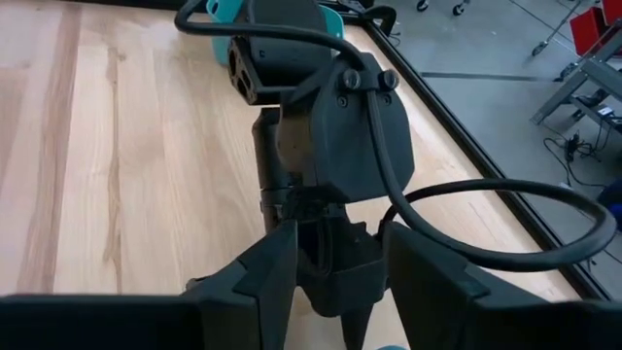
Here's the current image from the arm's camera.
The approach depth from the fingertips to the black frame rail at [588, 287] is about 21.5 centimeters.
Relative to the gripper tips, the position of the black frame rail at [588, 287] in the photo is lower.
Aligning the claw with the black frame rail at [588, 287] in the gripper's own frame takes 32.5 centimeters to the right and 20.4 centimeters down.
